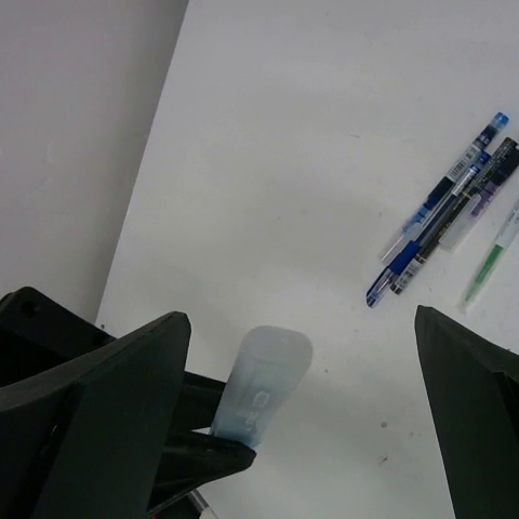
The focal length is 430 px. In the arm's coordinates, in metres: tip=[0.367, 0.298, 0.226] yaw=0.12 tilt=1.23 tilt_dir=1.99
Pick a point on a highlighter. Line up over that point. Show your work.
Highlighter: at (263, 378)
Spot straight below the gripper: (492, 340)
Offset right in the picture ≈ -0.007 m
Offset up in the picture ≈ -0.020 m
Picture right, in the arm's axes = (cos(yaw), sin(yaw)) = (cos(0.12), sin(0.12)) = (0.993, 0.120)
Picture up, in the arm's axes = (-sin(yaw), cos(yaw)) = (-0.120, 0.993)
Move = offset right × picture right + offset up × picture up = -0.007 × (0.993, 0.120) + (-0.020) × (-0.120, 0.993) = (-0.005, -0.021) m
New position = tip + move = (0.367, 0.298) + (-0.005, -0.021) = (0.362, 0.277) m
Length of the move = √((-0.005)² + (-0.021)²) = 0.022 m
Lined up to begin with (within 0.02 m)? 0.022 ≥ 0.02, so no
